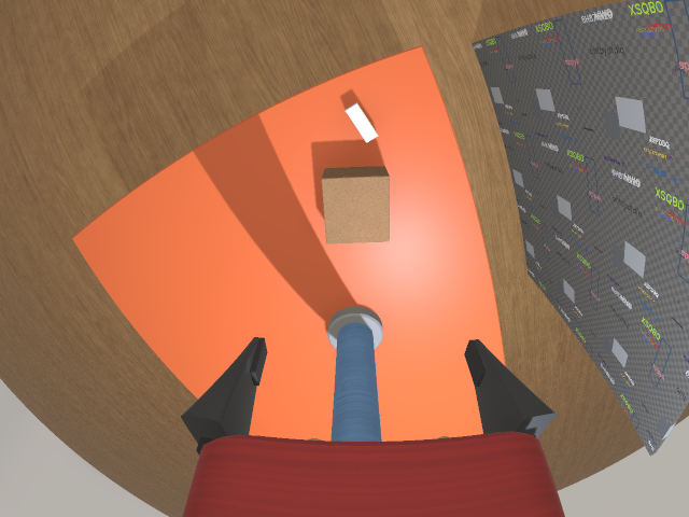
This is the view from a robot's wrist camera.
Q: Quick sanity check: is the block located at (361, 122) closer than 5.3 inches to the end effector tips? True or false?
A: false
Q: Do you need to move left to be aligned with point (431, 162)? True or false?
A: false
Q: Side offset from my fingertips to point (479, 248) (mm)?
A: 185 millimetres to the right
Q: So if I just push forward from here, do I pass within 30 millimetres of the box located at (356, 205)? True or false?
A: false
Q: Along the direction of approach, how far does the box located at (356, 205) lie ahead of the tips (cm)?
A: 26.2 centimetres
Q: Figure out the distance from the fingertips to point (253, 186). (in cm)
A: 34.7 centimetres
